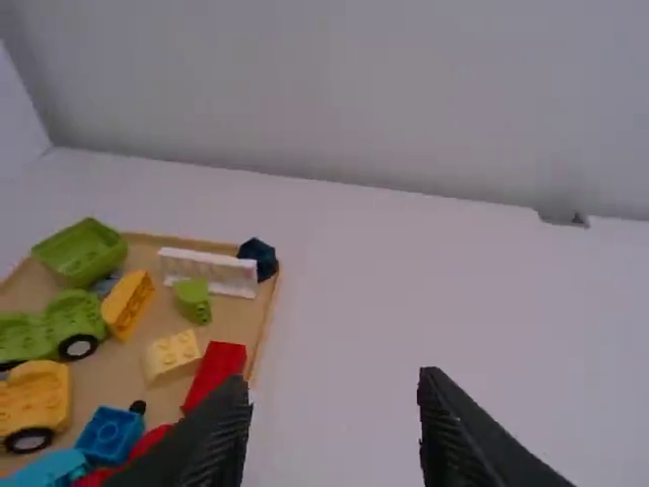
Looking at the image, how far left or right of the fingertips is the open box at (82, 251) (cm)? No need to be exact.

left: 25 centimeters

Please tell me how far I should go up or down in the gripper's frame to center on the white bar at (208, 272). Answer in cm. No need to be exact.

down: 12 centimeters

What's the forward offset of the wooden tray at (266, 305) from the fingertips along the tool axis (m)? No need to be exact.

0.26 meters

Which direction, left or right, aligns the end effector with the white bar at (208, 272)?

left

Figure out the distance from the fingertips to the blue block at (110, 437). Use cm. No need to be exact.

26 centimeters

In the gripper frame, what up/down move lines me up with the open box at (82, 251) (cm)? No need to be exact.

down: 10 centimeters

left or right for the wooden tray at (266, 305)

left

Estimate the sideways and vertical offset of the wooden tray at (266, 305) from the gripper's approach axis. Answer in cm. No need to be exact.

left: 7 centimeters; down: 16 centimeters

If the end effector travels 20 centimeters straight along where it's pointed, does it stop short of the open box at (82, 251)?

yes

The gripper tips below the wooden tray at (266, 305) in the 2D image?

yes

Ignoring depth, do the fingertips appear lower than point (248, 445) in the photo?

no

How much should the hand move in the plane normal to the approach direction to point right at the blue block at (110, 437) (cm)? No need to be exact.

left: 16 centimeters; down: 17 centimeters

